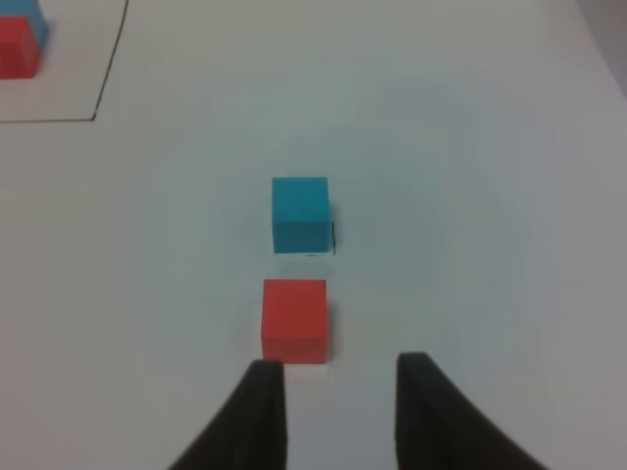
What is the distance between the camera and point (214, 86)? (in millimeters) Roughly is fine. Its depth is about 550 mm.
Guess how far point (132, 433) is from the lens. (in millimeters) Roughly is fine. It's 350 mm away.
From the camera's point of view, which is nearer: point (319, 294) or point (368, 63)? The nearer one is point (319, 294).
What distance is point (504, 311) from the camera at? (in millimeters) Roughly is fine. Around 415 mm.
Nearer to camera: point (105, 365), or point (5, 99)? Point (105, 365), I think.
